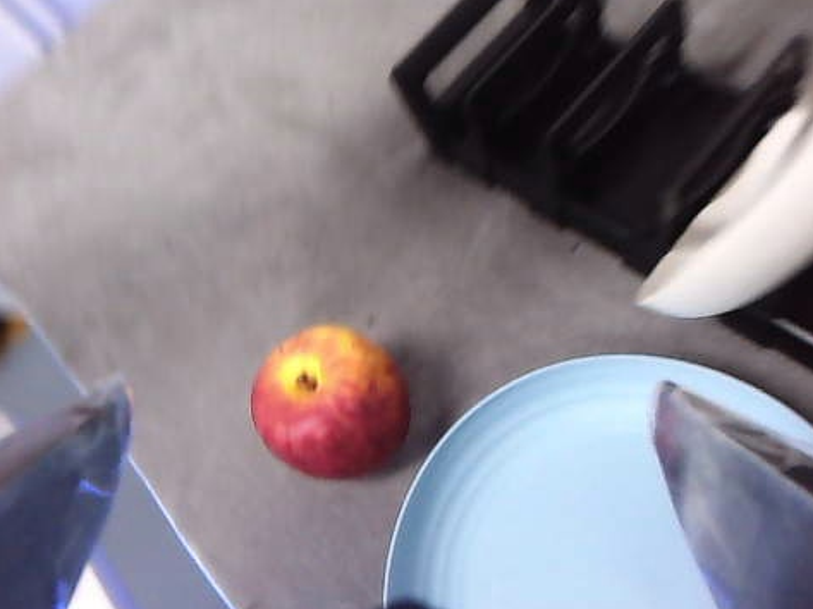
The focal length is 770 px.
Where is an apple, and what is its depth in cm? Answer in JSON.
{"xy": [330, 393], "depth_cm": 36.0}
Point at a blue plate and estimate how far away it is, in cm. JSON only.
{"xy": [540, 532], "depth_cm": 34.6}
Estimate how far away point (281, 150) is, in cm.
54.0
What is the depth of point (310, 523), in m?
0.393
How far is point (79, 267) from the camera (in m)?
0.557
